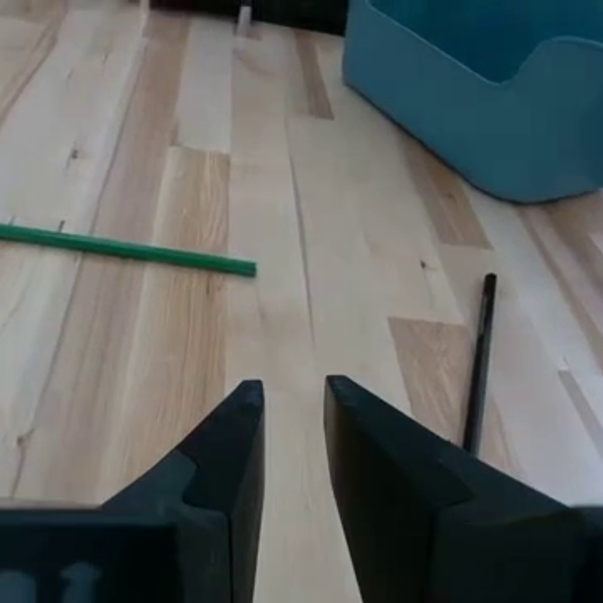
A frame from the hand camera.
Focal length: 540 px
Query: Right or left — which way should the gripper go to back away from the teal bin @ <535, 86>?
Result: Left
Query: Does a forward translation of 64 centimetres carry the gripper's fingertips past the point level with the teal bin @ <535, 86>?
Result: Yep
